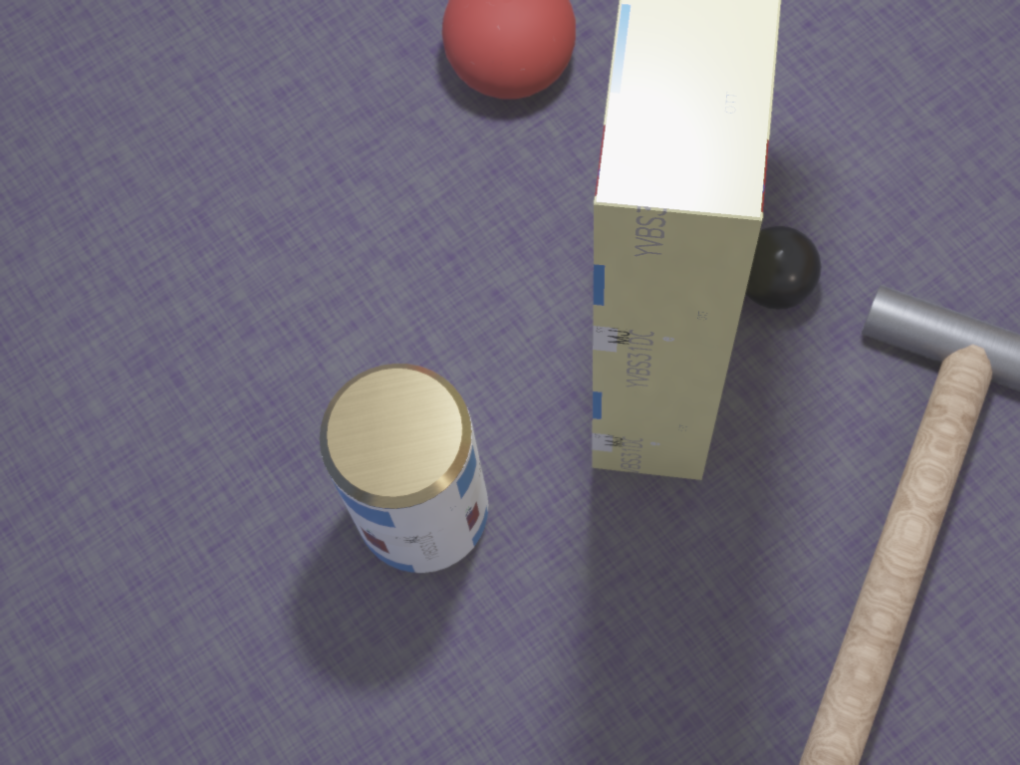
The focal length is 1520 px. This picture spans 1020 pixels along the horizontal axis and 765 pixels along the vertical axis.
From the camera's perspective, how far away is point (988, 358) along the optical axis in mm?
754

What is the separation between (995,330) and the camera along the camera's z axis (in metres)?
0.759

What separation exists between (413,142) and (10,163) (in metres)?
0.226

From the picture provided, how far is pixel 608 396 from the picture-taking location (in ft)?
2.197

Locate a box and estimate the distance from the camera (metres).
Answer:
[676,223], 0.507 metres

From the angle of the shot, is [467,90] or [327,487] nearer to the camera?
[327,487]

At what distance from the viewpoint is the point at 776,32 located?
52.2 cm

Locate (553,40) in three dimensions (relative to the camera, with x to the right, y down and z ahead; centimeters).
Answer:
(2.3, -18.0, 79.9)

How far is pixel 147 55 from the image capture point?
87.0 cm

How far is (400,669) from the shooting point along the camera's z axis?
73.7 cm

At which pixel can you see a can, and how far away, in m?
(406,466), 0.645 m

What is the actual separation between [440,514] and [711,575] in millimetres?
155

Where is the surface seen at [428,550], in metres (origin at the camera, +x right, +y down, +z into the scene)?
(-0.038, 0.079, 0.712)

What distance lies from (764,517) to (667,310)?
8.47 inches

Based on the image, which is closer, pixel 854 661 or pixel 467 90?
pixel 854 661

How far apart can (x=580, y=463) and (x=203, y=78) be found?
31.3 cm

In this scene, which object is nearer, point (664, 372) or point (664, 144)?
point (664, 144)

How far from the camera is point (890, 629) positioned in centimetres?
70.8

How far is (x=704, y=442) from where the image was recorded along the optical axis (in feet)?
2.328
